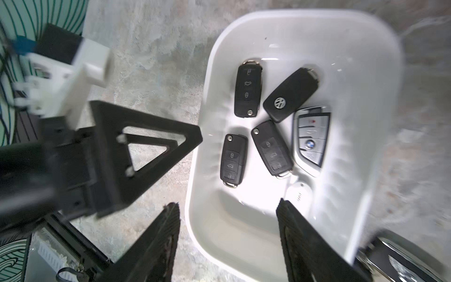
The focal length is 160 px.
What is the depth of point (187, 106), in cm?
25.0
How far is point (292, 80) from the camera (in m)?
0.19
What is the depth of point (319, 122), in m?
0.18
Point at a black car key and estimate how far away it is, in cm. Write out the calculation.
Location: (298, 87)
Edges: (281, 83), (301, 104)
Size in pixels = √((301 − 281)² + (104 − 83)²) = 29 px
Actual size ≈ 3.3 cm
Depth = focal length × actual size ÷ size in pixels = 160 × 3.3 ÷ 29 = 18.2 cm
